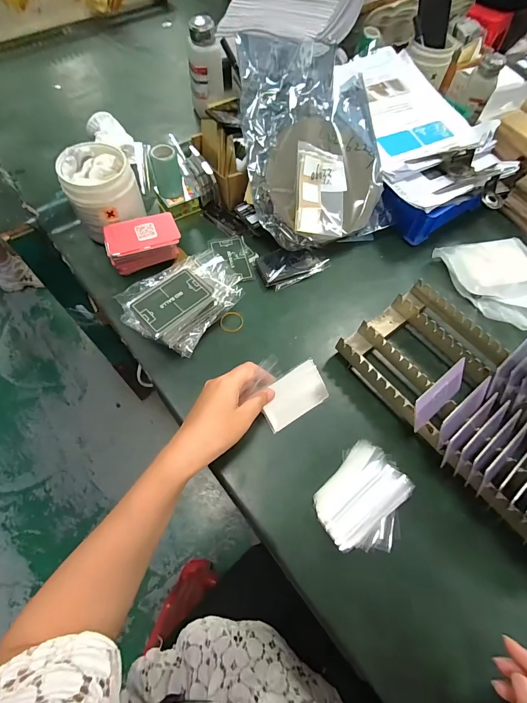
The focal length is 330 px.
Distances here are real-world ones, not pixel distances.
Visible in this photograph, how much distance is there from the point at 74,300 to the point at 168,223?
311 millimetres

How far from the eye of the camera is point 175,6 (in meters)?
0.798

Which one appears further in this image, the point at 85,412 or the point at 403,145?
the point at 85,412

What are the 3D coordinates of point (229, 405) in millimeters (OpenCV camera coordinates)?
(-35, 54, 328)

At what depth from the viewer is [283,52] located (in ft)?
1.430

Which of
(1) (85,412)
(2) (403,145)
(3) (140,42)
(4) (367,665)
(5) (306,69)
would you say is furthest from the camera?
(1) (85,412)

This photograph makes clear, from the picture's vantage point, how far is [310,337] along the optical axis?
458 millimetres

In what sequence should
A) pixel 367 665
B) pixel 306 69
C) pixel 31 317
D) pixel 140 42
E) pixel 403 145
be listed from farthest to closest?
pixel 31 317 → pixel 140 42 → pixel 403 145 → pixel 306 69 → pixel 367 665

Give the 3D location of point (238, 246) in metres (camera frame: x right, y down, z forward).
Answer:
(-0.040, -0.166, 0.513)

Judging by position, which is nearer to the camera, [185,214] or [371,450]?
[371,450]

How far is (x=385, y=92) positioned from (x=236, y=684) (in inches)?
35.11

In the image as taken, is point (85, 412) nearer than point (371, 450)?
No

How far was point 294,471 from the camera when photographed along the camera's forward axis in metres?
0.384

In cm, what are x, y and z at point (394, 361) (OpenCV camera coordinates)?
(16.1, 1.2, 40.0)

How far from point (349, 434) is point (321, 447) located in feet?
0.127

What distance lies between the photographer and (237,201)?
523 mm

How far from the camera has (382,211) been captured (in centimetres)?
51.5

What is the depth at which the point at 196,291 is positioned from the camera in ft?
1.313

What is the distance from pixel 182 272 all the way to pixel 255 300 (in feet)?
0.376

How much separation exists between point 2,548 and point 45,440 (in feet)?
1.017

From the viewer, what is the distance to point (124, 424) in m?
1.129

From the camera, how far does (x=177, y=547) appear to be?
95.5 cm

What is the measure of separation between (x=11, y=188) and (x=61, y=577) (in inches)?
21.54
